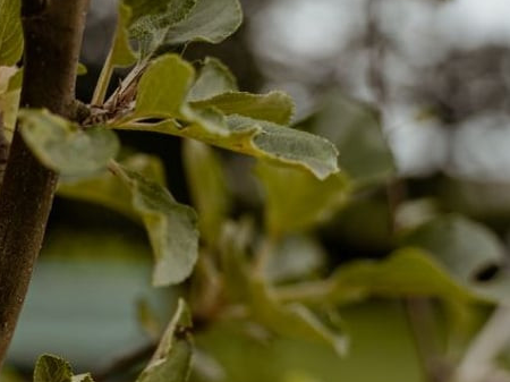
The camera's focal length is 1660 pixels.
Question: What does the green leaf at (249, 137) measure lengthwise (centimeters)? No need to be exact. Number only.
Answer: 8

